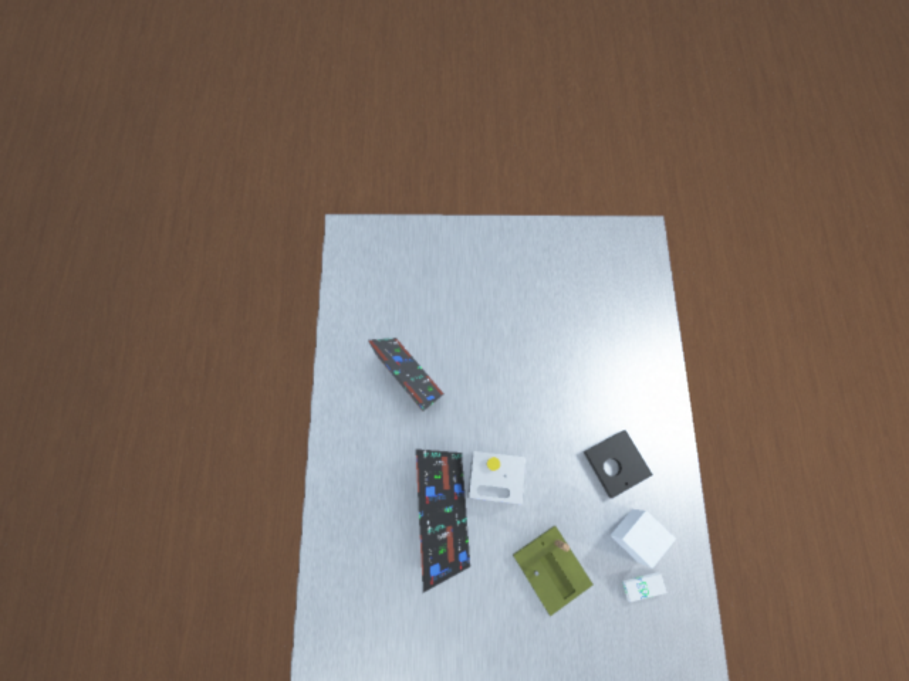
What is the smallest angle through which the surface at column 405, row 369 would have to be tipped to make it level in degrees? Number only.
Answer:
62
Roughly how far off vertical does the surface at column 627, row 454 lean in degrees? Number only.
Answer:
89
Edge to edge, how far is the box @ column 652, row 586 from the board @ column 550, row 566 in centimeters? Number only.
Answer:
4.3
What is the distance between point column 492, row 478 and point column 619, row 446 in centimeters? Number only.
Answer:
19.8
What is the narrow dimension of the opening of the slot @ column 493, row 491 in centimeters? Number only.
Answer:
1.4
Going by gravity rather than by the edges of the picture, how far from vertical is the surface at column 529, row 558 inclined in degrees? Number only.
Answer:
89
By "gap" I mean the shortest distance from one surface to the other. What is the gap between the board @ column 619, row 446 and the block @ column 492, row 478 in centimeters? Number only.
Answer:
9.2
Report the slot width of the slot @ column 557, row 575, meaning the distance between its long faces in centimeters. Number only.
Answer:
1.9
